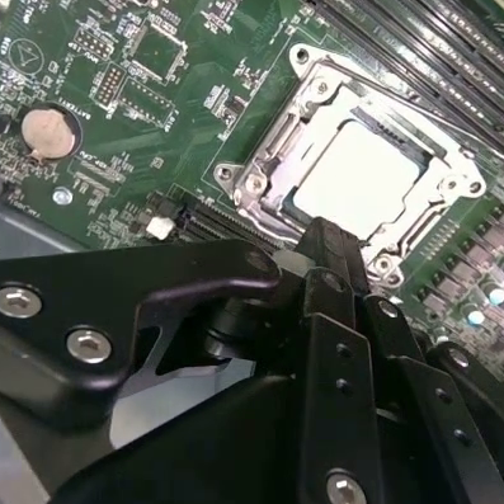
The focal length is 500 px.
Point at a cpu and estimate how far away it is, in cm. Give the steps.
Position in the image: (362, 172)
Edge pixels: (320, 158), (398, 214)
Size in the image = sqrt((398 - 320)**2 + (214 - 158)**2) = 96 px
Physical size ~ 4.3 cm
Depth = focal length * physical size / size in the image = 500 * 4.3 / 96 = 22.4 cm
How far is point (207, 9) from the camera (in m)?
0.184
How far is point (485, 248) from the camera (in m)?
0.238
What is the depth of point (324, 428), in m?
0.072
